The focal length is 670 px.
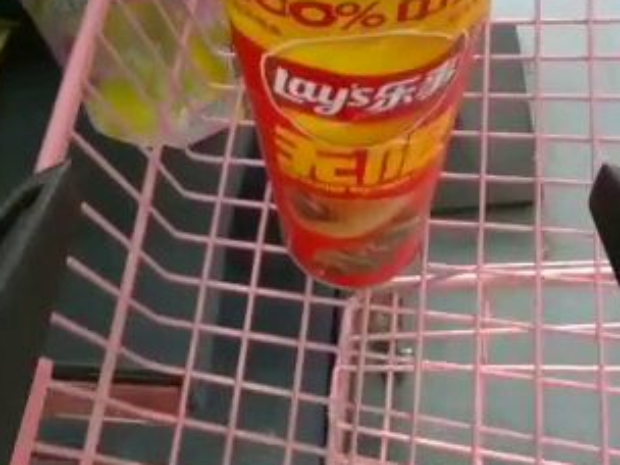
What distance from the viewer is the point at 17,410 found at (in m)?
0.091

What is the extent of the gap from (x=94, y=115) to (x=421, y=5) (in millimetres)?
371

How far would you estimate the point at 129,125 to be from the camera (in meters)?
0.439

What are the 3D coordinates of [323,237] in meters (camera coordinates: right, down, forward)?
(0.004, 0.002, 0.241)

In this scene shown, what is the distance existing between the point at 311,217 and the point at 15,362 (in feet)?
0.477

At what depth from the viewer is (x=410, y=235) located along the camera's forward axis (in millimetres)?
256

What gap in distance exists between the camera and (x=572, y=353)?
32.76 inches

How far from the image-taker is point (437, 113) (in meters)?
0.172

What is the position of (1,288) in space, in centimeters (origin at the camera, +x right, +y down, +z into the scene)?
(-4.1, 0.7, 8.6)

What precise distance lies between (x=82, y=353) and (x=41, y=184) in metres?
0.340

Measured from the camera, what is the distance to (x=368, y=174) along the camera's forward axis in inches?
7.42

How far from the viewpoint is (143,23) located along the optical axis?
1.221 feet

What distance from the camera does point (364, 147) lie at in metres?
0.173

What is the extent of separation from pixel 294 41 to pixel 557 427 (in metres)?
0.769

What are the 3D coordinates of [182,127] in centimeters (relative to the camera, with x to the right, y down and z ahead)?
(-8.4, -6.8, 43.2)

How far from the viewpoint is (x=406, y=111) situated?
0.161 metres
